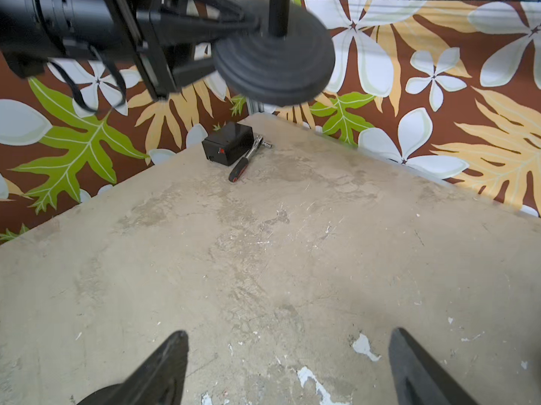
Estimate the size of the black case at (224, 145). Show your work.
Physical size ≈ 11.7 cm
Edges: (209, 159), (248, 126)
Size in pixels = √((248 − 209)² + (159 − 126)²) = 51 px
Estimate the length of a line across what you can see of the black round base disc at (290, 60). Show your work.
Physical size ≈ 8.0 cm
Edges: (242, 34), (328, 82)
Size in pixels = √((328 − 242)² + (82 − 34)²) = 98 px
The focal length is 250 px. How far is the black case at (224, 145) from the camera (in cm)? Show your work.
Depth = focal length × physical size / size in pixels = 250 × 11.7 / 51 = 57.4 cm
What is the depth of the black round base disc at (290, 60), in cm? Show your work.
Depth = focal length × physical size / size in pixels = 250 × 8.0 / 98 = 20.4 cm
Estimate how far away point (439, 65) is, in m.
0.42
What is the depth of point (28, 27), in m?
0.18
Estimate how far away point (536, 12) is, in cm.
32.1
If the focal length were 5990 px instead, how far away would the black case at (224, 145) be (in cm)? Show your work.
Depth = focal length × physical size / size in pixels = 5990 × 11.7 / 51 = 1374.2 cm
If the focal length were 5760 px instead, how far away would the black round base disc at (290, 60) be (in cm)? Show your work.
Depth = focal length × physical size / size in pixels = 5760 × 8.0 / 98 = 470.2 cm
